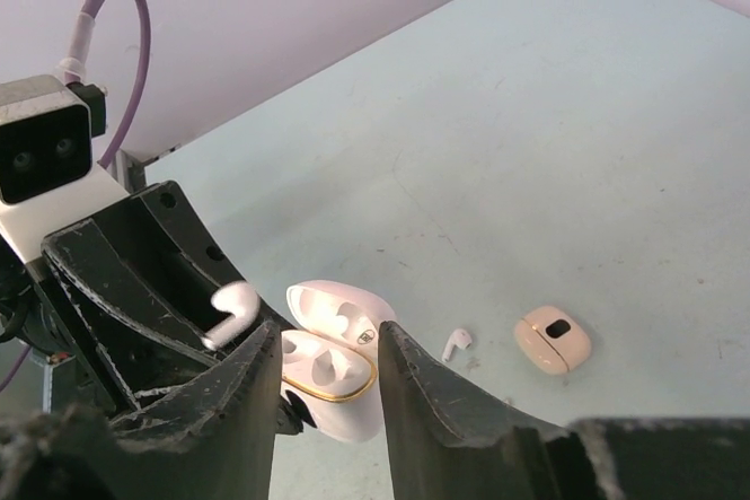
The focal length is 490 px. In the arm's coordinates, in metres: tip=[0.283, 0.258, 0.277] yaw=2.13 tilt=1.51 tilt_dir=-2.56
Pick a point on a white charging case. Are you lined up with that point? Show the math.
White charging case: at (331, 352)
Going straight down, the gripper lands at: (446, 498)
Gap right in the picture: about -0.006 m
Gap up in the picture: about 0.003 m
Picture right, in the arm's axes = (cos(yaw), sin(yaw)) = (cos(2.13), sin(2.13)) = (-0.531, 0.848)
Picture up, in the arm's axes = (-sin(yaw), cos(yaw)) = (-0.848, -0.531)
Move = gap right * picture right + gap up * picture up = -0.006 * (-0.531, 0.848) + 0.003 * (-0.848, -0.531) = (0.001, -0.007) m
New position = tip + move = (0.283, 0.258) + (0.001, -0.007) = (0.284, 0.251) m
Length of the move = sqrt(0.001^2 + (-0.007)^2) = 0.007 m
Lined up (within 0.02 m)? 0.007 < 0.02, so yes
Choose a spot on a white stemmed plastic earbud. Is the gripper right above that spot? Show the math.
White stemmed plastic earbud: at (235, 299)
Going straight down, the gripper lands at: (446, 498)
Gap right in the picture: about -0.052 m
Gap up in the picture: about 0.040 m
Picture right, in the arm's axes = (cos(yaw), sin(yaw)) = (cos(2.13), sin(2.13)) = (-0.531, 0.848)
Picture up, in the arm's axes = (-sin(yaw), cos(yaw)) = (-0.848, -0.531)
Move = gap right * picture right + gap up * picture up = -0.052 * (-0.531, 0.848) + 0.040 * (-0.848, -0.531) = (-0.006, -0.065) m
New position = tip + move = (0.283, 0.258) + (-0.006, -0.065) = (0.277, 0.193) m
Length of the move = sqrt((-0.006)^2 + (-0.065)^2) = 0.065 m
Lined up (within 0.02 m)? 0.065 >= 0.02, so no
